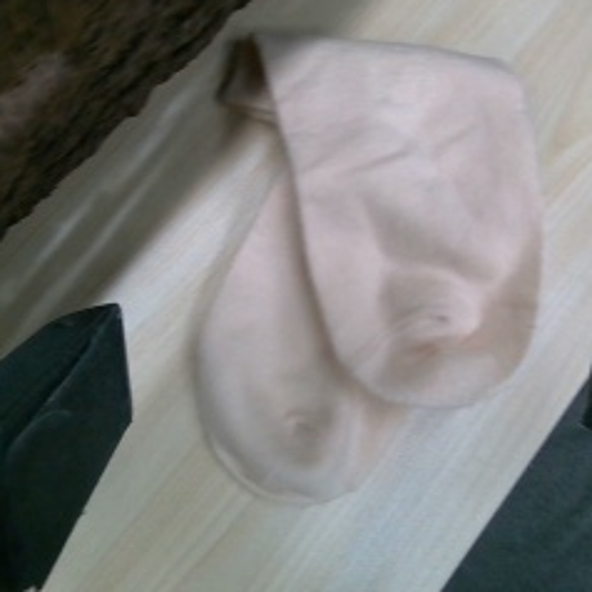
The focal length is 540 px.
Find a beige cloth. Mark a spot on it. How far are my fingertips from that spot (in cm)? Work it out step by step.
Where the fingertips would meet: at (352, 329), depth ≈ 11.4 cm
Beige cloth: at (369, 322), depth ≈ 19.5 cm
Forward = object depth − fingertip depth = 19.5 − 11.4 = 8.1 cm
Right of the fingertips ≈ 1.3 cm
Down from the fingertips ≈ 0.3 cm
Distance = √(forward² + right² + down²) = √(8.1² + 1.3² + 0.3²) = 8.2 cm
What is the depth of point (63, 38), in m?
0.092
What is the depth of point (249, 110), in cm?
18.4
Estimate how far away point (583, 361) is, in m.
0.217
